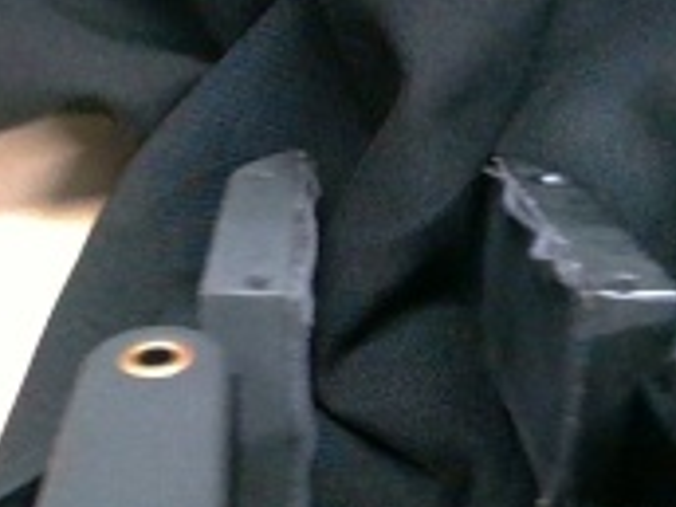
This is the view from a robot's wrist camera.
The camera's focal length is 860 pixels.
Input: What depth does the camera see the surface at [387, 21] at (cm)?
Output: Around 9.7 centimetres.
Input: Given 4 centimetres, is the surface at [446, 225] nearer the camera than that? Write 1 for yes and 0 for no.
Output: 0
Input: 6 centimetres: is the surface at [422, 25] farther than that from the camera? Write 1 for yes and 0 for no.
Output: 1
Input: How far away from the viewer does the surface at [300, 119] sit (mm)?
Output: The camera is 111 millimetres from the surface at [300, 119].
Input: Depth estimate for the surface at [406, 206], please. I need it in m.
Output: Around 0.101 metres.
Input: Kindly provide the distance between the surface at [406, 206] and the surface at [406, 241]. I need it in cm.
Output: That's roughly 0.4 centimetres.
